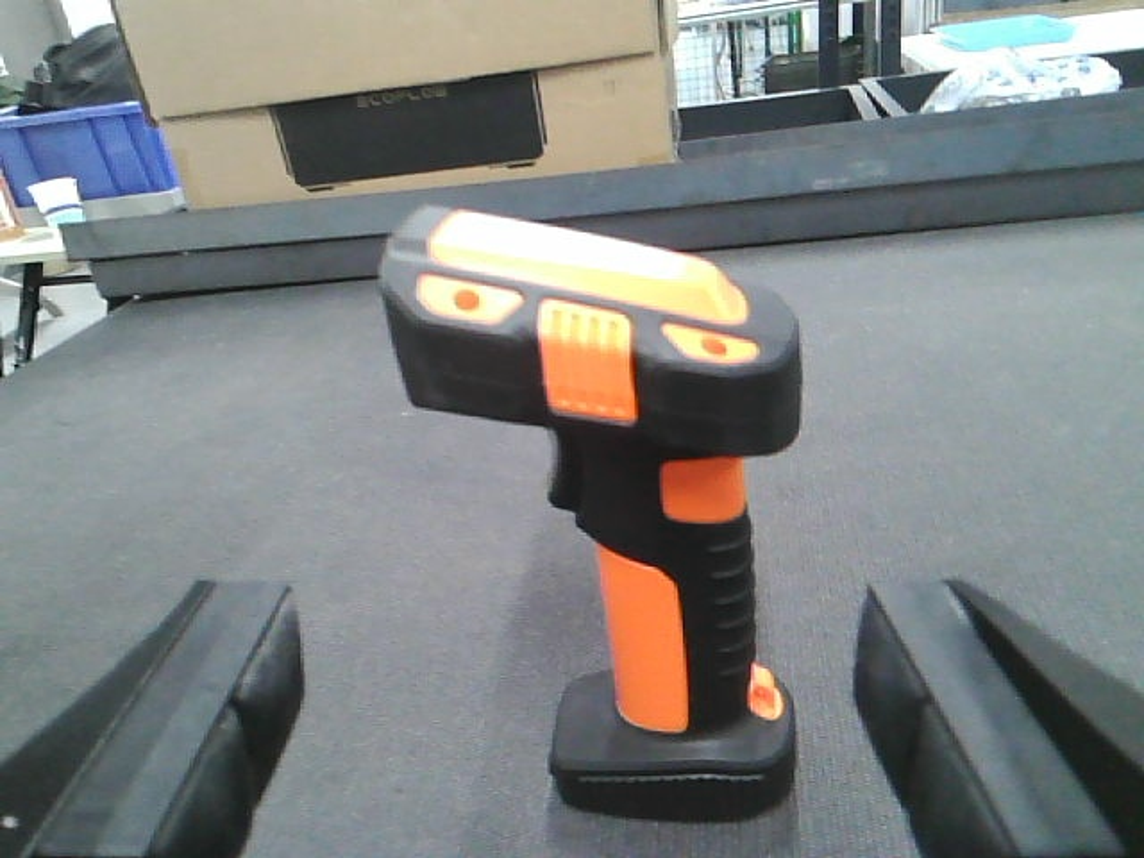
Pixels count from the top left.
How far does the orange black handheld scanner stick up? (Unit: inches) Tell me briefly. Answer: I'd say 7.3 inches.
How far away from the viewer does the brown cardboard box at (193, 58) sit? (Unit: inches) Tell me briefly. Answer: Close to 31.3 inches.
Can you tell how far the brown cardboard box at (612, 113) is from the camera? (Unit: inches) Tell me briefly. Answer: It's 31.0 inches away.
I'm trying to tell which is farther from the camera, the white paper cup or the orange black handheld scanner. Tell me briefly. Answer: I think the white paper cup.
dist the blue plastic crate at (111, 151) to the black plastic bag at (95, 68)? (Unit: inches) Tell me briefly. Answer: approx 6.7 inches
